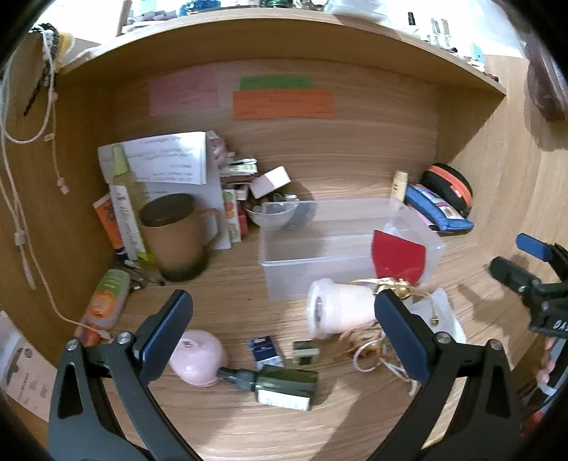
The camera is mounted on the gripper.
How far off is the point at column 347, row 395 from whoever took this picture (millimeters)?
About 166 mm.
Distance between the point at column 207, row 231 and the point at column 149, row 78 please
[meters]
That's roughly 0.343 m.
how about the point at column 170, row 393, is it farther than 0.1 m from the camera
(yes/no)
Yes.
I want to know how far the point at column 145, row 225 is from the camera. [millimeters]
About 254 mm from the camera.
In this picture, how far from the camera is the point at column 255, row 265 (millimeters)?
That's 348 mm.
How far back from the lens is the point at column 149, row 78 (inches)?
I'd estimate 11.7 in.
